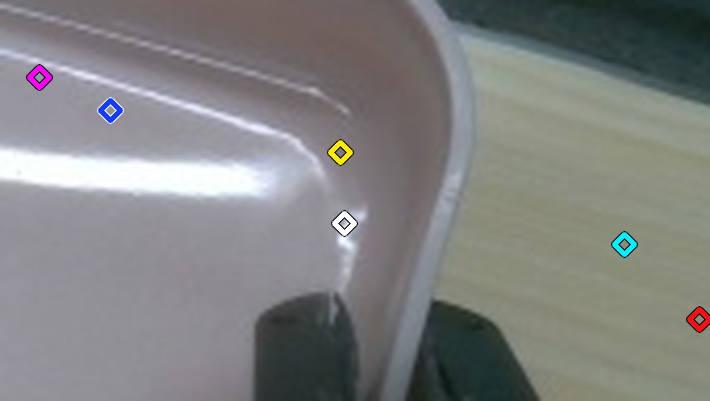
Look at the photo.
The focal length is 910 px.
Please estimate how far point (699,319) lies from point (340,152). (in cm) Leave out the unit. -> 16.4
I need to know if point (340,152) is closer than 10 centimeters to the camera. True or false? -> false
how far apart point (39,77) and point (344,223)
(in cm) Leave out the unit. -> 6.7
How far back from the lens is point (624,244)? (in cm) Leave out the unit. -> 29.7
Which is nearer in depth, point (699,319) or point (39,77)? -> point (39,77)
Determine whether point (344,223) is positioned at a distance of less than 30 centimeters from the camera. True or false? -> true
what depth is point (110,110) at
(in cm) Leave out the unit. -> 17.4
